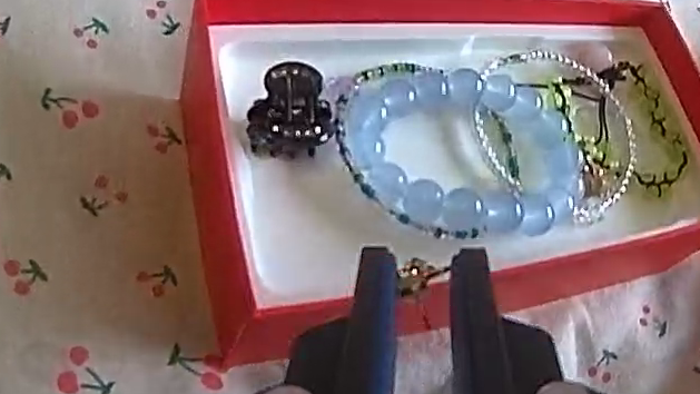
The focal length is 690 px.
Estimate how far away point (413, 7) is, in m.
0.214
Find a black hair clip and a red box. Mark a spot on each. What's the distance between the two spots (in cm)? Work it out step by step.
Black hair clip: pixel (291, 118), depth ≈ 17.6 cm
Red box: pixel (254, 330), depth ≈ 14.7 cm
Difference in the image plane ≈ 4.8 cm
Depth difference = 17.6 - 14.7 = 2.9 cm
Distance = √(difference in the image plane² + depth difference²) = √(4.8² + 2.9²) = 5.6 cm
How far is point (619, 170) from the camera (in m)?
0.227
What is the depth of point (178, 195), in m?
0.200
